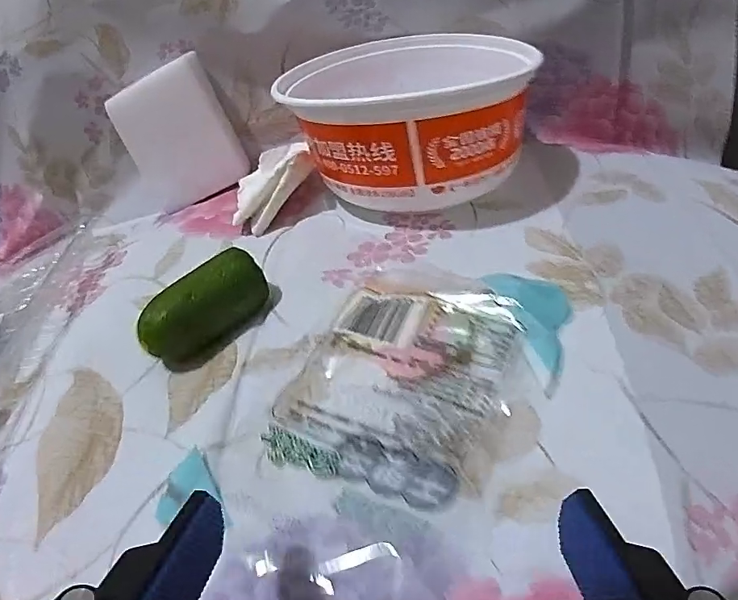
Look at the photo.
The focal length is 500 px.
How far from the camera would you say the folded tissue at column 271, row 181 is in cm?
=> 26.8
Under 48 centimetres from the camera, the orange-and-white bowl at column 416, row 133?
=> yes
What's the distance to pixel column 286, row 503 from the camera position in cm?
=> 14.9
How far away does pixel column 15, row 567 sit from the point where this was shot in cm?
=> 13.8
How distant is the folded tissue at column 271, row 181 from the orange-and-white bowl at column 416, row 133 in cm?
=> 9.2
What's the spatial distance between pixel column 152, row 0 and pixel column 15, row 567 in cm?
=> 34.0
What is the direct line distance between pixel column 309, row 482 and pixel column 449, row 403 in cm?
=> 5.5
